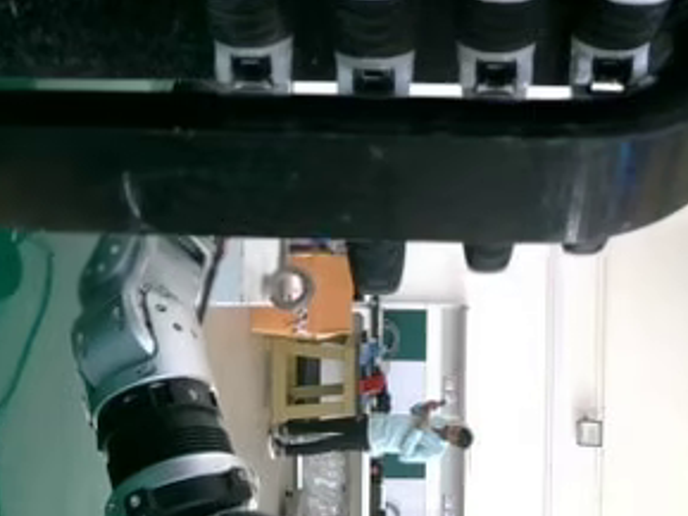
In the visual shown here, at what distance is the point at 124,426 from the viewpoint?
1.435 feet

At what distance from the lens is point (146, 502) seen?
41.4 centimetres

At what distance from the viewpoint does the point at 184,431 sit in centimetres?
43.5

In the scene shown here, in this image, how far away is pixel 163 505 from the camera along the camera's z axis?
41.3 cm
